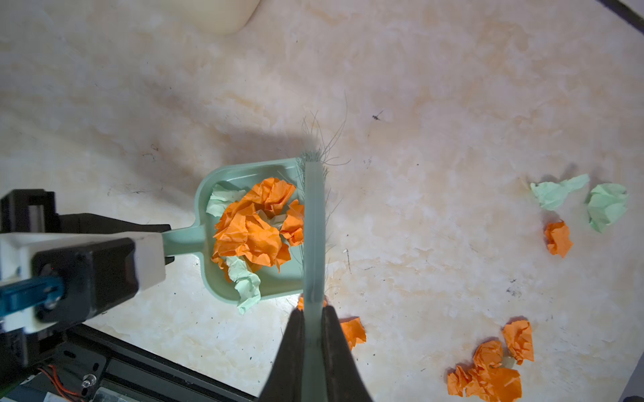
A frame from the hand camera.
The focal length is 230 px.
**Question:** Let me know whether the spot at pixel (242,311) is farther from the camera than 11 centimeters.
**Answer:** Yes

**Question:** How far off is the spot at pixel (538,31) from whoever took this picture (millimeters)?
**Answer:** 322 millimeters

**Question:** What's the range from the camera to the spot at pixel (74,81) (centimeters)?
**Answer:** 28.2 centimeters

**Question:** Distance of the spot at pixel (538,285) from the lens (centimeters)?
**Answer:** 34.8 centimeters

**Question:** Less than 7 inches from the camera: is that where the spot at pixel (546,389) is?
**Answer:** No

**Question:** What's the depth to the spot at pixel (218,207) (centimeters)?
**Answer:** 24.8 centimeters

